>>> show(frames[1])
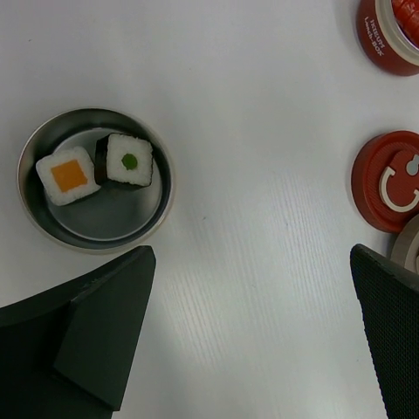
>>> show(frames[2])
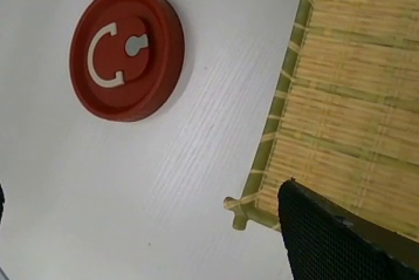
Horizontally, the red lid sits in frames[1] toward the right.
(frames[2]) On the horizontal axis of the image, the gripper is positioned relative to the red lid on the right.
